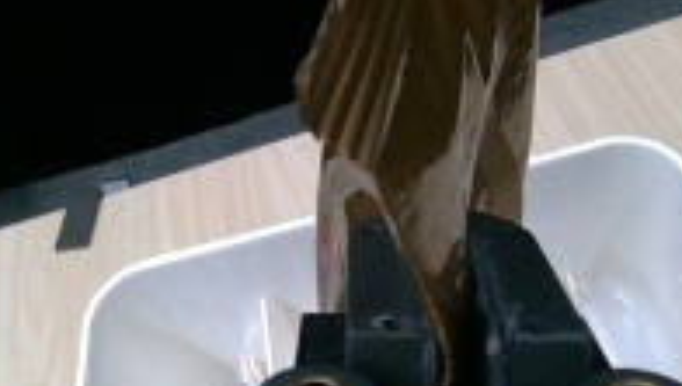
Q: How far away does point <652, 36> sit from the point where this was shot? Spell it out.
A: forty-six centimetres
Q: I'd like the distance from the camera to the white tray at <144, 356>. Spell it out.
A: thirty-two centimetres
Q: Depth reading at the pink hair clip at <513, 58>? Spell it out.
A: not in frame
